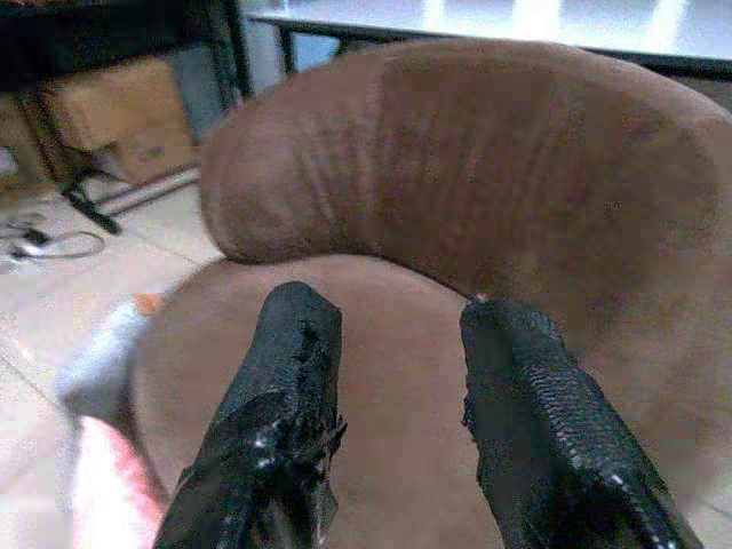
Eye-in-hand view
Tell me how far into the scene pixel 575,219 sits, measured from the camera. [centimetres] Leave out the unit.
58.6

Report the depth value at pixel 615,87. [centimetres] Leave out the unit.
59.0

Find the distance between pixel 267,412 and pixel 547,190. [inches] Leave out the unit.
24.7

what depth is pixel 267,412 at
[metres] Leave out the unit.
0.060

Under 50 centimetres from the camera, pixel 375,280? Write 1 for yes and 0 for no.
0

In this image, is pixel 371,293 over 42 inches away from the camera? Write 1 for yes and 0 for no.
0

